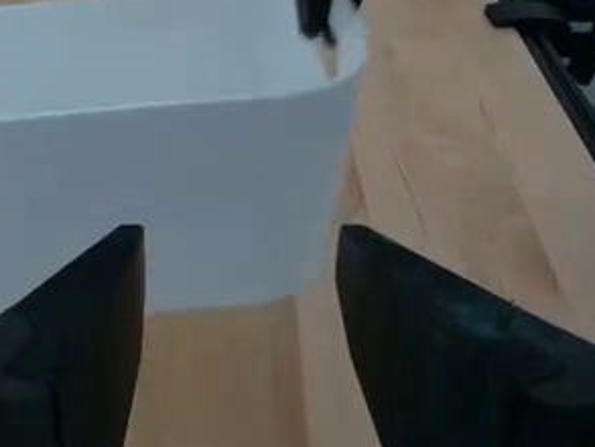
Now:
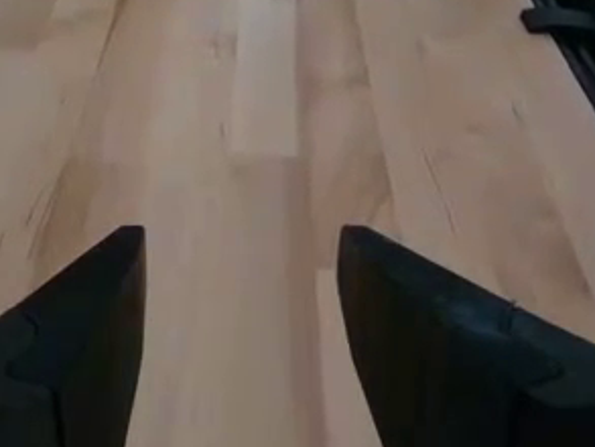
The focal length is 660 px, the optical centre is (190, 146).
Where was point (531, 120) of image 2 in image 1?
[497, 117]
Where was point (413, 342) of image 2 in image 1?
on the gripper
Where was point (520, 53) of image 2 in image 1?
[486, 49]
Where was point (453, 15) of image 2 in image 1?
[419, 14]
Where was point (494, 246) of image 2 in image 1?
[465, 246]
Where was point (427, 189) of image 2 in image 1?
[399, 193]
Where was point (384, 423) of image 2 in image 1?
on the gripper
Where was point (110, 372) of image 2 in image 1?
on the gripper
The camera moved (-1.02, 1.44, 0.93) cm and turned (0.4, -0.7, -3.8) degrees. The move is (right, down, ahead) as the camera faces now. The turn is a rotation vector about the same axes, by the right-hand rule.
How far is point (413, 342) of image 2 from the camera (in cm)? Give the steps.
Same point in image 1: it moves with the camera, so can't triangulate
Depth ≈ 7.9 cm
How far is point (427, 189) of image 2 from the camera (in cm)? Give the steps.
Same point in image 1: (399, 193)
Lens distortion: small
Without the rotation = (399, 193) rotated by (-0.4, 0.7, 3.8) degrees = (404, 212)
Disparity in x = 404 − 427 = -23 px
Pixels from centre = 404 − 190 = 214 px
Depth = (focal length × move right − pixels from centre × move ahead) ÷ disparity = (660 × (-1.02) − 214 × 0.93) ÷ (-23) = (-673.2 − 199.02) ÷ (-23) = -872.22 ÷ (-23) = 37.9 cm
